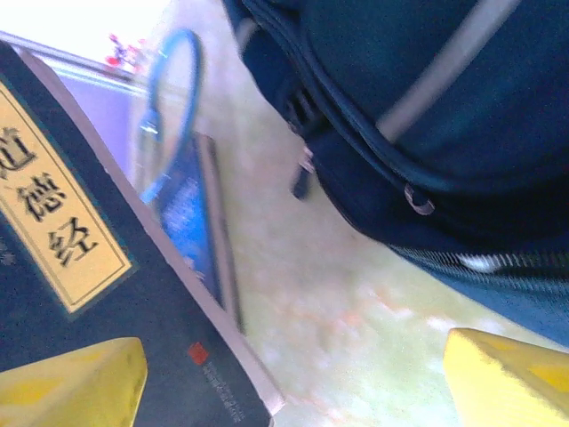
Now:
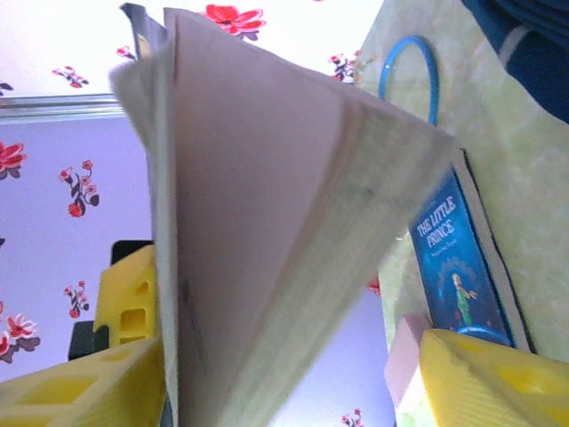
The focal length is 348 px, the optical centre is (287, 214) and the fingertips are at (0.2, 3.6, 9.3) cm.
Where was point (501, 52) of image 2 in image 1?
[238, 41]
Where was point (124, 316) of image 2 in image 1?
out of view
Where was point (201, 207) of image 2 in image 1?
out of view
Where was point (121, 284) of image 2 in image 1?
out of view
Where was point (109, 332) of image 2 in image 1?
out of view
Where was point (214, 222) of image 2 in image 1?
out of view
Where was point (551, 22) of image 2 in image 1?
[272, 18]
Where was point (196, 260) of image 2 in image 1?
out of view
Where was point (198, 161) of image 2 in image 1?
out of view
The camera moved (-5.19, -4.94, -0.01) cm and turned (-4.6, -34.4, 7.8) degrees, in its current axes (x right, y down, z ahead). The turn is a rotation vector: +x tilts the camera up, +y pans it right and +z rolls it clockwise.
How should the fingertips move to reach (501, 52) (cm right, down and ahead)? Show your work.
Same point in image 1: (238, 41)
Lens distortion: small
Corrected for the turn = (238, 41) rotated by (4.6, 34.4, -7.8) degrees = (431, -19)
Disparity in y = -19 − 52 = -71 px
Pixels from centre = -19 − 214 = -233 px
Depth = (focal length × move down − pixels from centre × move ahead) / disparity = (348 × (-4.94) − (-233) × (-0.01)) / (-71) = (-1719.12 − 2.33) / (-71) = -1721.45 / (-71) = 24.2 cm
Right of the camera ≈ 15.2 cm
Down from the camera ≈ -11.4 cm
Offset = (right, down, depth) − fingertips = (15.2, -11.4, 24.2) − (0.2, 3.6, 9.3) = (15.0, -15.0, 14.9) cm
Between the fingers? no
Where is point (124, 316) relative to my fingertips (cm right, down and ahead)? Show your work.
Same point in image 1: out of view, so can't triangulate
Depth by eye ≈ 14.9 cm
Right of the camera = (x − centre x) × depth / focal length = (124 − 287) × 14.9 / 348 = -7.0 cm
Down from the camera = (y − centre y) × depth / focal length = (316 − 214) × 14.9 / 348 = 4.4 cm
Offset = (right, down, depth) − fingertips = (-7.0, 4.4, 14.9) − (0.2, 3.6, 9.3) = (-7.2, 0.8, 5.6) cm
Between the fingers? no
